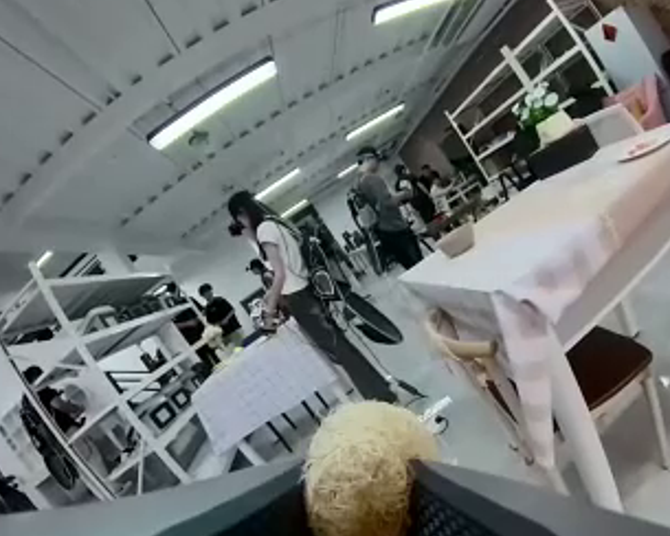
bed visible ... No
farther one between the surface at (295, 165) and the surface at (477, 304) ... The surface at (295, 165)
